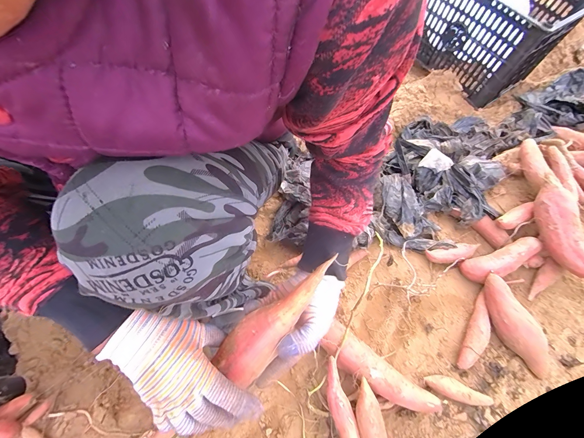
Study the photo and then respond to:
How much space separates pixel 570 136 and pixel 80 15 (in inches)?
46.13

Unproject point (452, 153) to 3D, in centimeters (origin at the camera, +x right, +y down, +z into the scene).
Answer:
(44.0, -17.9, 74.6)

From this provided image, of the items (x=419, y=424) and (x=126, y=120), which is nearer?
(x=126, y=120)

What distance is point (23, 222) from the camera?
26.2 cm

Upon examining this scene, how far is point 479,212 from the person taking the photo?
64.5 cm

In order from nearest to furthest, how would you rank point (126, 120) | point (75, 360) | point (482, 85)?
1. point (126, 120)
2. point (75, 360)
3. point (482, 85)

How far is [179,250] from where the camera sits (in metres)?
0.17

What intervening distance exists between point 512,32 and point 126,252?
1.23 metres

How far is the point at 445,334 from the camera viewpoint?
1.810ft

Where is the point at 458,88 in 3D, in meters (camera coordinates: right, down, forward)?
(0.637, -0.497, 1.039)

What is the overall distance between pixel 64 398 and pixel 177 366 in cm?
38.0

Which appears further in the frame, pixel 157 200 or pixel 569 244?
pixel 569 244

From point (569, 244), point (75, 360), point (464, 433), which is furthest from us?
point (569, 244)

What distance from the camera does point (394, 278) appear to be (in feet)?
2.00

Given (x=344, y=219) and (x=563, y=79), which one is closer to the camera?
(x=344, y=219)

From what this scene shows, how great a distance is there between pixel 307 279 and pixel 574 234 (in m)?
0.64

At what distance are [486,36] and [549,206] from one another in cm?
67.7

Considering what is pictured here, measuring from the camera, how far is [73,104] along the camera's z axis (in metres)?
0.12

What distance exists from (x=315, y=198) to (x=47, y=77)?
27.7cm

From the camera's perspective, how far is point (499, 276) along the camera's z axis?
1.917 ft

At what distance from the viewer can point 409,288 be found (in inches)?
22.09

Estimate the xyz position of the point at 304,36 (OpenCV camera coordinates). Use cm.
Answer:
(0.5, -7.3, 10.9)

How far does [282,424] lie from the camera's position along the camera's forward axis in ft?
1.51
